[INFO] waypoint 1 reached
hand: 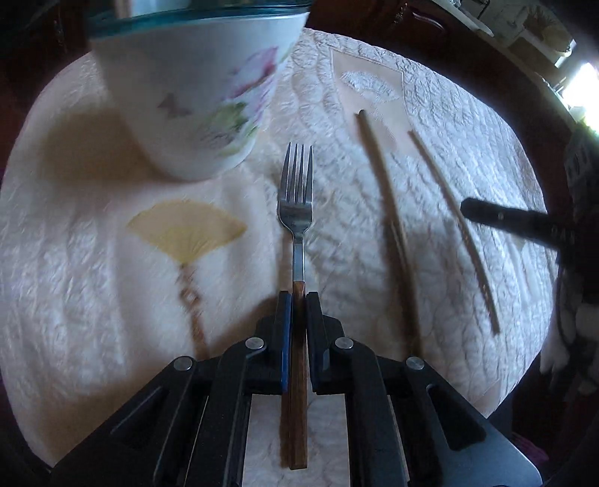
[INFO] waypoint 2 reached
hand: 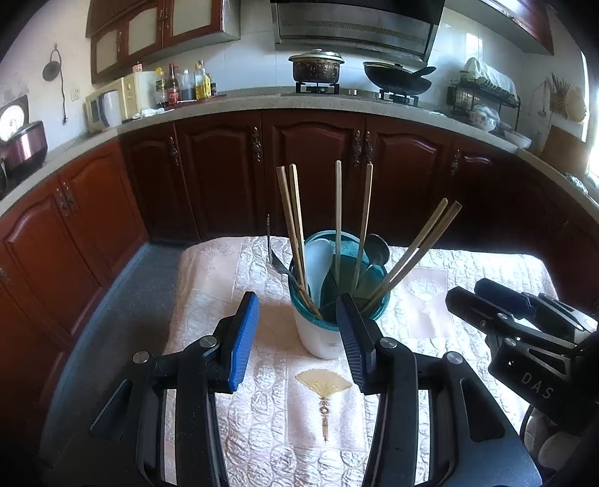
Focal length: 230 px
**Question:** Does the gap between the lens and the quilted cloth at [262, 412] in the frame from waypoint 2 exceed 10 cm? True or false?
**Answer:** True

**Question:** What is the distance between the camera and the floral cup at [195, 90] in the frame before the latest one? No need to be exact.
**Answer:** I'd say 7 cm.

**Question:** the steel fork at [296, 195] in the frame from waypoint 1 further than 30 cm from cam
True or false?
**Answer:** False

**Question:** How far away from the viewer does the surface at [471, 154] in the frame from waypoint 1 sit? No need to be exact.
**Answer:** Roughly 25 cm.

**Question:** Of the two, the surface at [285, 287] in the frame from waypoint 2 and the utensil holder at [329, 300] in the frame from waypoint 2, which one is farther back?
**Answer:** The more distant is the surface at [285, 287] in the frame from waypoint 2.

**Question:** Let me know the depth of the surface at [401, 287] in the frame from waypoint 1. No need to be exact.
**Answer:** I'd estimate 14 cm.

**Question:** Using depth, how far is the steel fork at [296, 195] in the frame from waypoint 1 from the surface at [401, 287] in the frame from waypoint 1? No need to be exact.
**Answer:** The distance is about 9 cm.

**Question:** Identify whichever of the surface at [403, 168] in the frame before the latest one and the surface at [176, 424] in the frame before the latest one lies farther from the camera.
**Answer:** Looks like the surface at [403, 168] in the frame before the latest one.

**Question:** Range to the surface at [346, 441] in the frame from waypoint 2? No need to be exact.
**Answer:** That's 20 cm.

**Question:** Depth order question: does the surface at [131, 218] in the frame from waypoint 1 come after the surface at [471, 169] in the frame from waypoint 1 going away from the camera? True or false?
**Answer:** False

